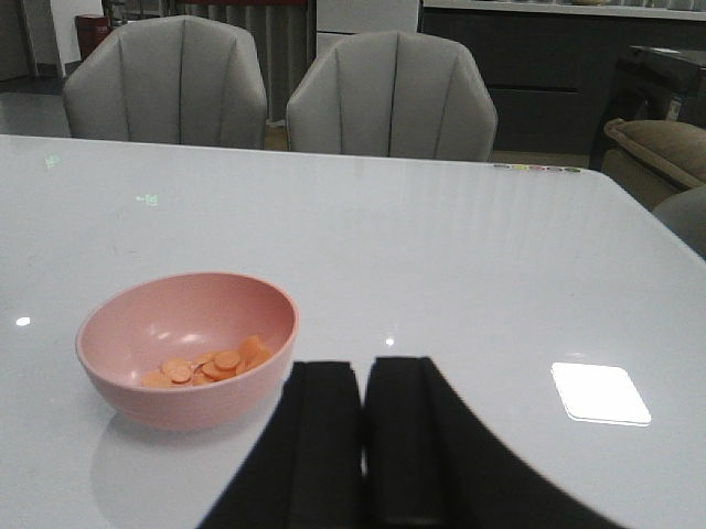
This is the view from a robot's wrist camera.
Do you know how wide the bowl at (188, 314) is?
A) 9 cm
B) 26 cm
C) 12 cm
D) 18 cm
C)
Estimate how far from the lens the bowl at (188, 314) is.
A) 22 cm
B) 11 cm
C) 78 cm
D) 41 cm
D)
